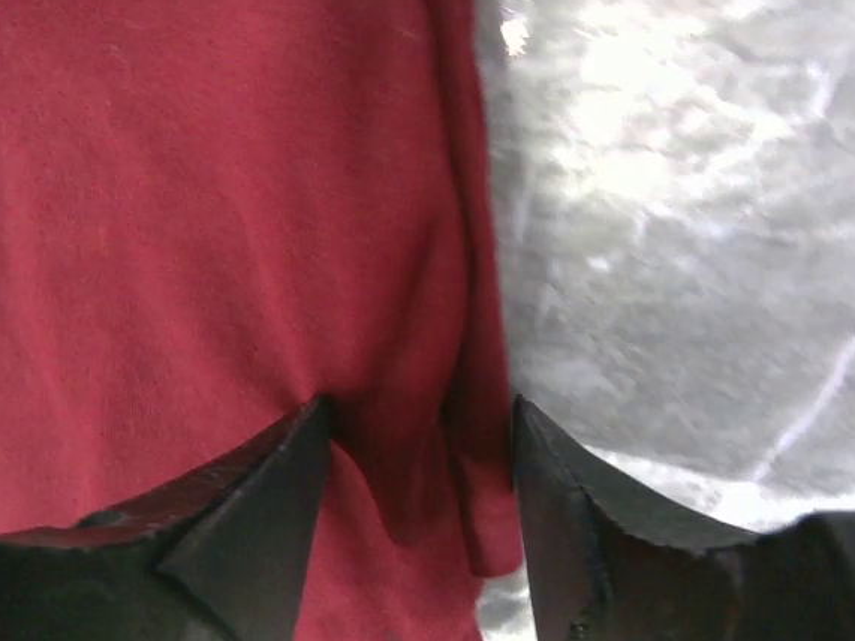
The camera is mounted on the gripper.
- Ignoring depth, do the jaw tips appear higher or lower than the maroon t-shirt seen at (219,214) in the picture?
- Lower
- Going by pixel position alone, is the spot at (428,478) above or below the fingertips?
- Below
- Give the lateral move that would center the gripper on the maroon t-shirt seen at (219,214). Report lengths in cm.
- Left by 4.5 cm
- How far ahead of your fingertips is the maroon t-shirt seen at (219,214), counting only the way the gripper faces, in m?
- 0.026 m
